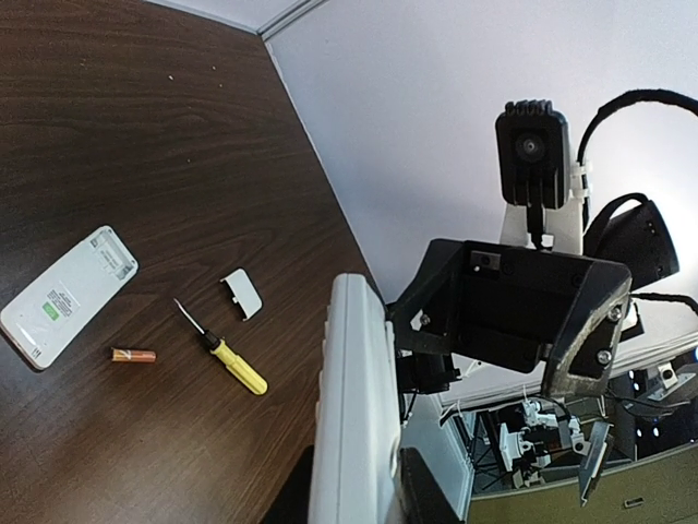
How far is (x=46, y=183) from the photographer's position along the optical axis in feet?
0.782

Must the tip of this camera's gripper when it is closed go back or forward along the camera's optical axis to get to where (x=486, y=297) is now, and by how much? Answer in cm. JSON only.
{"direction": "forward", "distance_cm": 10.9}

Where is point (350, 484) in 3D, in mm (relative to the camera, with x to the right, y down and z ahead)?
(-2, 42, 65)

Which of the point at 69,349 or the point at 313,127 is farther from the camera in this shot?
the point at 313,127

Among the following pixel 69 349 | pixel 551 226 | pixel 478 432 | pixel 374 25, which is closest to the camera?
pixel 551 226

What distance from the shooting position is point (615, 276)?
13.9 centimetres

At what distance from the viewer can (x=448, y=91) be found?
64.6 centimetres

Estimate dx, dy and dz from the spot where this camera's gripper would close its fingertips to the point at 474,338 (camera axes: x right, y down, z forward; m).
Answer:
(0.066, -0.015, 0.111)

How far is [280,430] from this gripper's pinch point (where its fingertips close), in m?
0.353

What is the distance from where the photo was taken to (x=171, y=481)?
263mm

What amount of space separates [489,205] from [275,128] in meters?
0.434

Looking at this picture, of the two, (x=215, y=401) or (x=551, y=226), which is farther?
(x=215, y=401)

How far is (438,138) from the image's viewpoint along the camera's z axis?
68.2 centimetres

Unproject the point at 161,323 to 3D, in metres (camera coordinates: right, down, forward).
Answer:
(-0.191, 0.049, 0.318)

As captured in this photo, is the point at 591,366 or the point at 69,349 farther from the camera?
the point at 69,349

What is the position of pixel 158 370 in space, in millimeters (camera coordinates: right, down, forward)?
(-186, 90, 297)

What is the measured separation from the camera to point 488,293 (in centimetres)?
20.2

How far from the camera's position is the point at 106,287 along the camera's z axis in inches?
10.22

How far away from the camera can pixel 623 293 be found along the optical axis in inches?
5.38

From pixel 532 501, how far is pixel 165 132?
3.130 meters

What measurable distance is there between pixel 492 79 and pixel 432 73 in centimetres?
11.9

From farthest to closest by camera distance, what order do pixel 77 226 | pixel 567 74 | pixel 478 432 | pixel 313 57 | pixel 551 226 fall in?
pixel 478 432, pixel 313 57, pixel 567 74, pixel 77 226, pixel 551 226

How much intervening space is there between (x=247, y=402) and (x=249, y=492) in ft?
0.333

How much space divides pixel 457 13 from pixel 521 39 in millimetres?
137

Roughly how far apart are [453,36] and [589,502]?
9.632 feet

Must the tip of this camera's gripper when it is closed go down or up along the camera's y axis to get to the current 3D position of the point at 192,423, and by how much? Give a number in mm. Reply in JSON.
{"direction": "down", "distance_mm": 91}

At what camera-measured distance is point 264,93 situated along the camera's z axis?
2.024 feet
